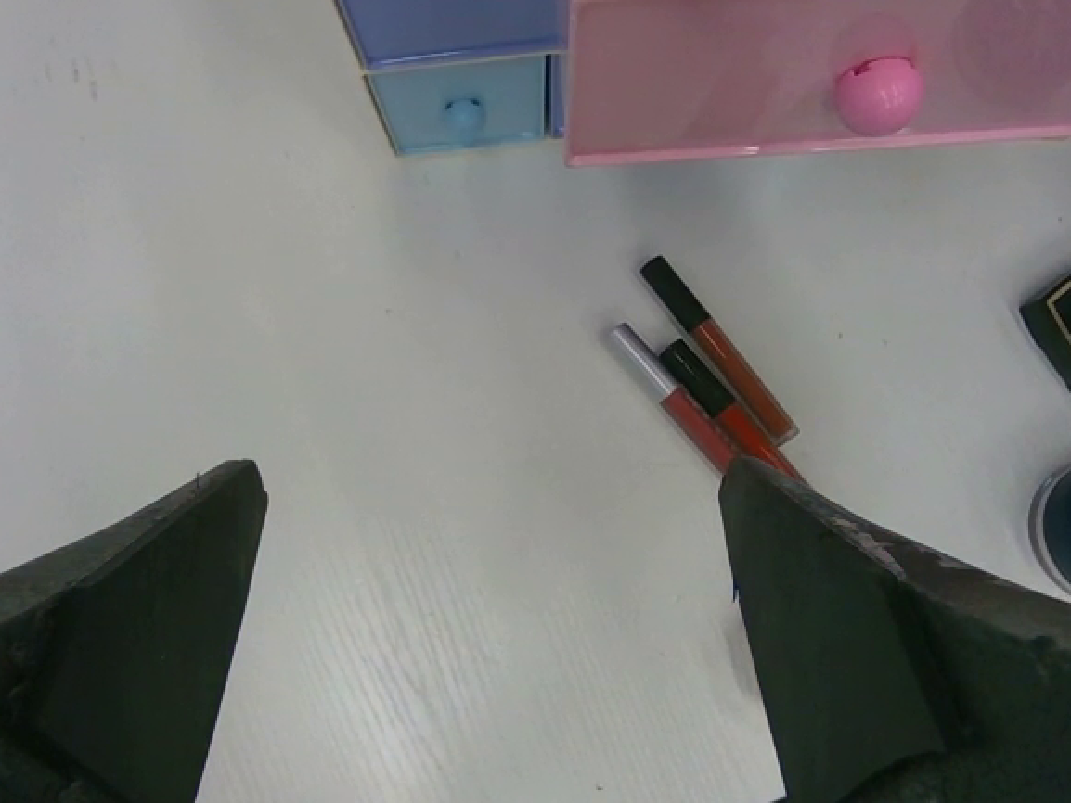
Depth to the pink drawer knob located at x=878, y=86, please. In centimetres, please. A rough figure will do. 18 centimetres
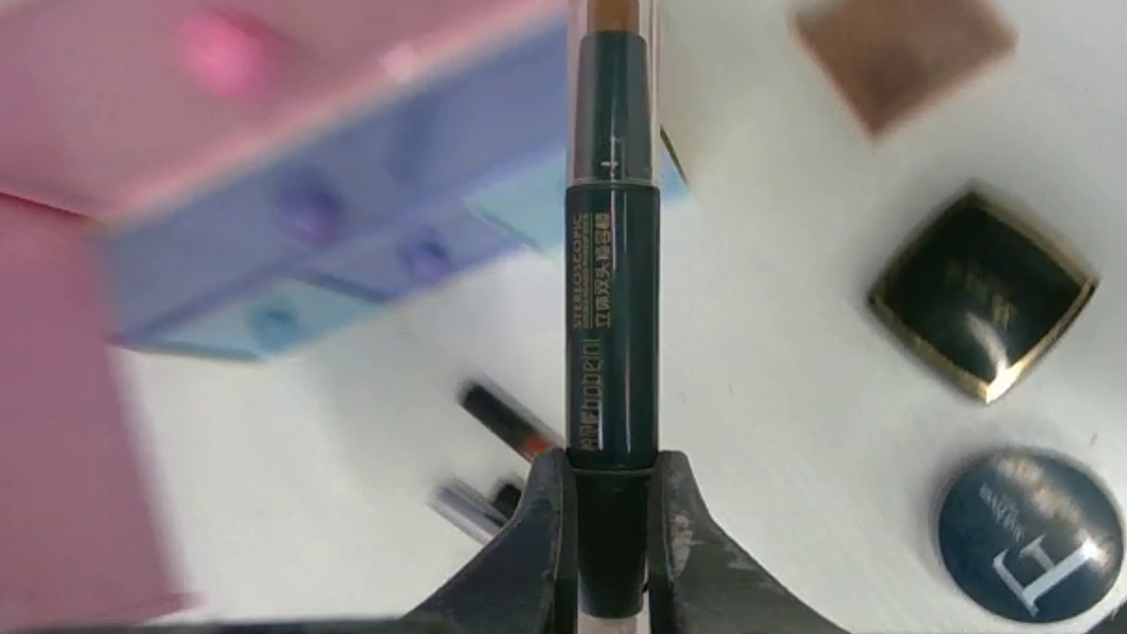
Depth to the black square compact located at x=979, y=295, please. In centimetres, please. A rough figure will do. 31 centimetres
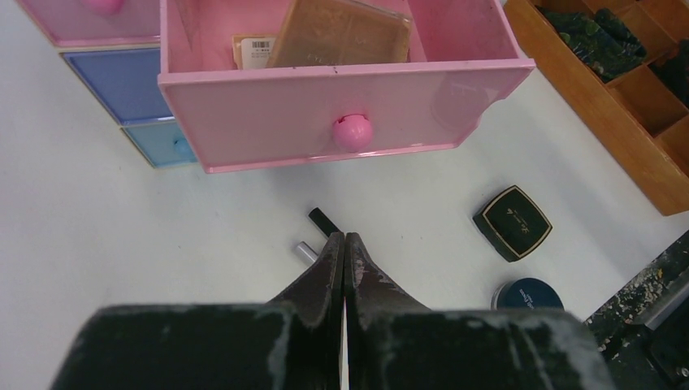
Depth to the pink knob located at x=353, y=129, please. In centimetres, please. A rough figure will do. 16 centimetres
